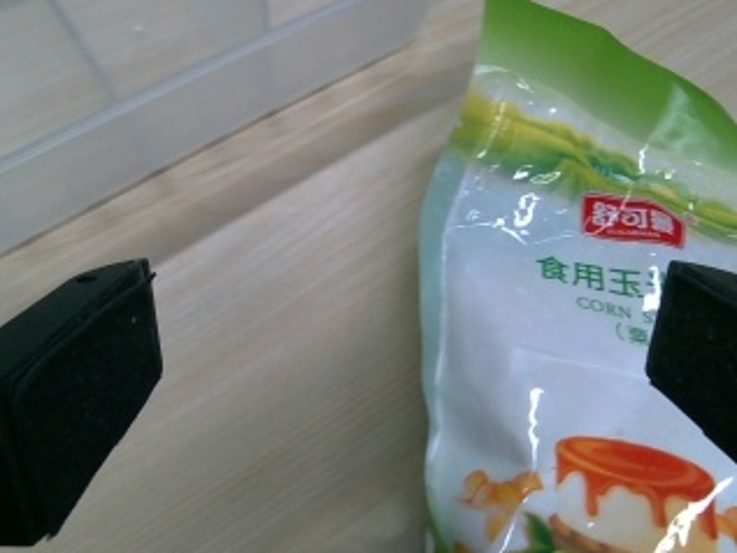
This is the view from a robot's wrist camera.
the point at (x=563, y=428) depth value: 6 inches
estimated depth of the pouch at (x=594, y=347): 6 inches
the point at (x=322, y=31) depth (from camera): 7 inches
